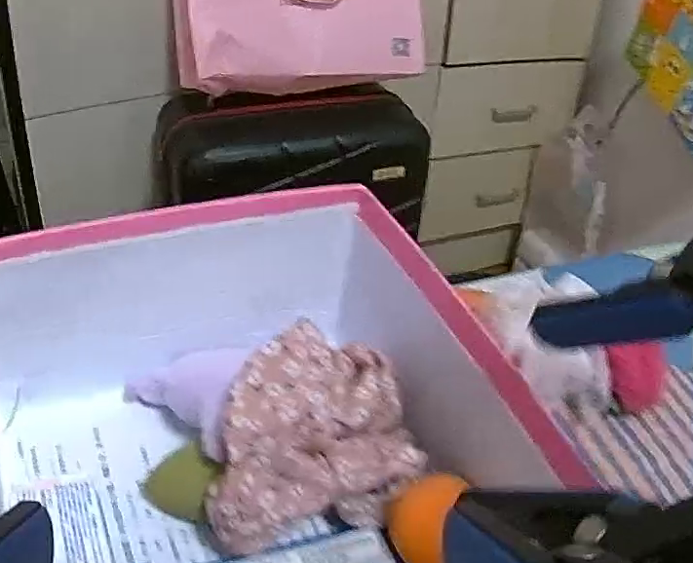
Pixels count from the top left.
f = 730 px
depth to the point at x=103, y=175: 102.7 centimeters
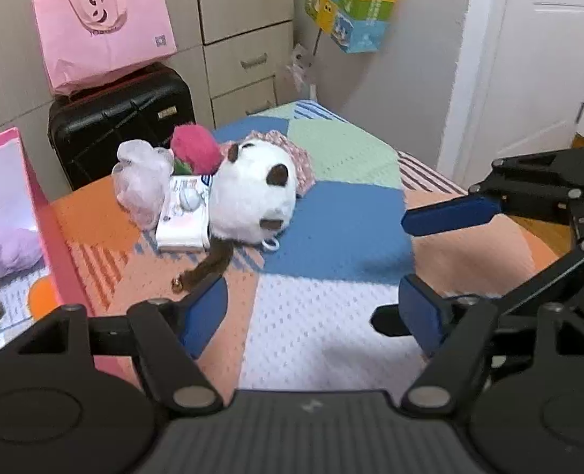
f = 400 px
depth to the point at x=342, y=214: 35.4 centimeters
